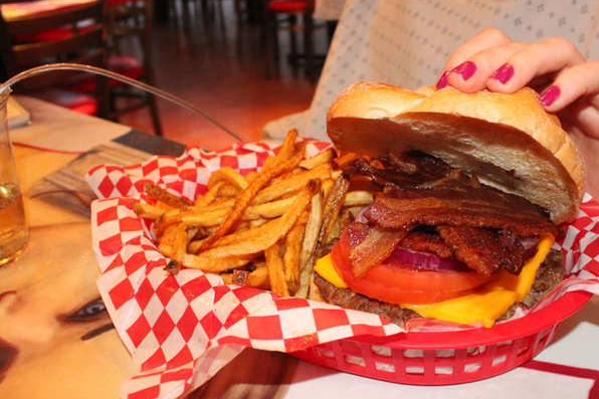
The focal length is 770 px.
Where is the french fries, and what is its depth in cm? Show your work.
Location: (257, 220)
Edges: (157, 242), (370, 196)
Size in the image = sqrt((370 - 157)**2 + (242 - 196)**2) = 218 px
True size ~ 11.6 cm
Distance from the camera = focal length * true size / size in the image = 770 * 11.6 / 218 = 41.0 cm
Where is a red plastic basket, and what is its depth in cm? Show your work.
Location: (447, 349)
Edges: (293, 355), (589, 297)
Size in the image = sqrt((589 - 293)**2 + (355 - 297)**2) = 302 px
True size ~ 13.3 cm
Distance from the camera = focal length * true size / size in the image = 770 * 13.3 / 302 = 33.9 cm
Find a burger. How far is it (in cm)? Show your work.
Location: (449, 203)
Edges: (315, 281), (566, 135)
Size in the image = sqrt((566 - 315)**2 + (281 - 135)**2) = 290 px
True size ~ 13.7 cm
Distance from the camera = focal length * true size / size in the image = 770 * 13.7 / 290 = 36.4 cm
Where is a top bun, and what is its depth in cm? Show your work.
Location: (466, 137)
Edges: (334, 103), (585, 171)
Size in the image = sqrt((585 - 334)**2 + (171 - 103)**2) = 260 px
True size ~ 11.9 cm
Distance from the camera = focal length * true size / size in the image = 770 * 11.9 / 260 = 35.2 cm
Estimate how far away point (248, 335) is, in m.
0.32
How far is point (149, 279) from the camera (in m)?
0.37
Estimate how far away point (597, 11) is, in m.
0.53
